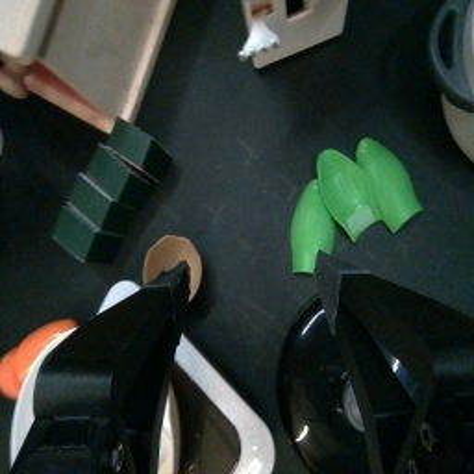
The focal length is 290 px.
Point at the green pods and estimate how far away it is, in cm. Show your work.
Pixel: (343, 195)
Edges: (323, 201), (366, 185)
Size in the image = sqrt((366 - 323)^2 + (201 - 185)^2) = 46 px
True size ≈ 3.2 cm
Distance from the camera = focal length * true size / size in the image = 290 * 3.2 / 46 = 20.2 cm
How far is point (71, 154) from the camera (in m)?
0.28
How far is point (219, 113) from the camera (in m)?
0.26
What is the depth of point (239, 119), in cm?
25.1
